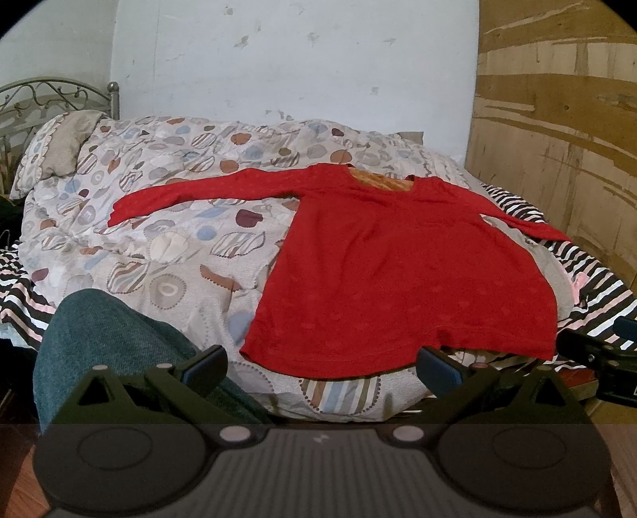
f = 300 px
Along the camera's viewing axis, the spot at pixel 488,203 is 25.5 inches out.
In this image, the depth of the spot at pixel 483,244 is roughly 15.4 inches.
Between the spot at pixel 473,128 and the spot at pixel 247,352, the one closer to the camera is the spot at pixel 247,352.
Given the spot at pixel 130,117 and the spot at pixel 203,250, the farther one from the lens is the spot at pixel 130,117.
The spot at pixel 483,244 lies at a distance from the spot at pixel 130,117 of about 84.5 inches.
